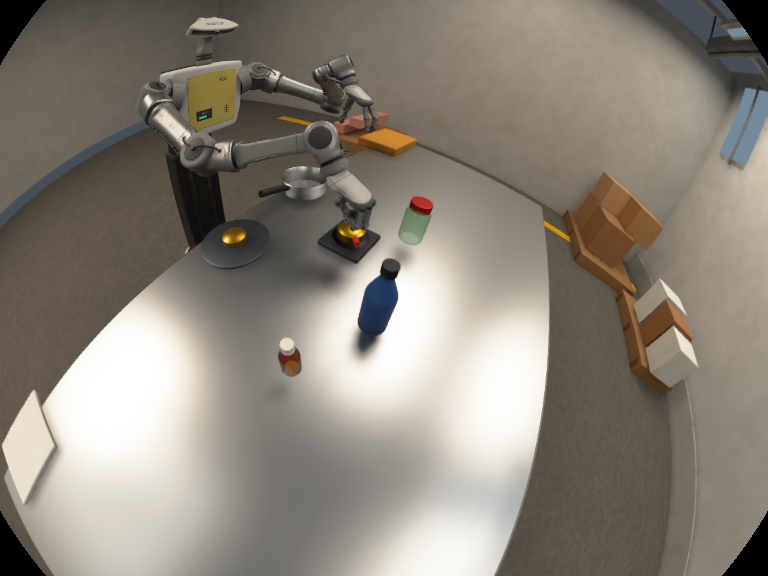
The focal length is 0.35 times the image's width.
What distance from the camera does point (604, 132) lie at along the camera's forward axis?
2562 millimetres

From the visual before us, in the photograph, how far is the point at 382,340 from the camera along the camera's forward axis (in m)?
0.555

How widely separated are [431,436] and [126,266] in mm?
2310

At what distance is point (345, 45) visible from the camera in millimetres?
3364

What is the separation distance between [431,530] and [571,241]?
3.934 metres

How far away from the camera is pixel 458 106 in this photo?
3468 mm

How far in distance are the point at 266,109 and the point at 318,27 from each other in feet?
6.620

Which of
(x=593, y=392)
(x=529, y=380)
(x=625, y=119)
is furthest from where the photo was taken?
(x=625, y=119)

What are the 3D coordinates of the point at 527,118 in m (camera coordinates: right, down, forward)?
(2.184, -2.579, 3.093)

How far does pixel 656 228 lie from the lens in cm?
211.5

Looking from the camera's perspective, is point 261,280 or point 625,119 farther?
point 625,119

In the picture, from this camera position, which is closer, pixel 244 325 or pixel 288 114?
pixel 244 325

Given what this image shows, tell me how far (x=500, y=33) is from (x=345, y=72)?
3885 mm

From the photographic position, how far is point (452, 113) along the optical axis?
11.774 feet

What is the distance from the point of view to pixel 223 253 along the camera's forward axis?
0.597 meters

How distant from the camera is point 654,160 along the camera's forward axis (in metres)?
2.280

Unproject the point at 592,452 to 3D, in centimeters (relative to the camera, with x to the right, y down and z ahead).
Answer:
(147.0, 116.0, 122.4)

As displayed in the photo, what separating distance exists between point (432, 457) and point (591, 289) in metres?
3.167

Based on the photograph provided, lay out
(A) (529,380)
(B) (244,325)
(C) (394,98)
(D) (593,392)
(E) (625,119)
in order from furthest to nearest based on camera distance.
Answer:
(C) (394,98) > (E) (625,119) > (D) (593,392) > (A) (529,380) > (B) (244,325)

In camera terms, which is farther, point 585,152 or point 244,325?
point 585,152

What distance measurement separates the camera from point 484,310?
67.8 centimetres

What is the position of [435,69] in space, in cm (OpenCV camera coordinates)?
(81.4, -345.3, 318.9)

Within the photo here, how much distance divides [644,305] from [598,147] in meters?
2.473
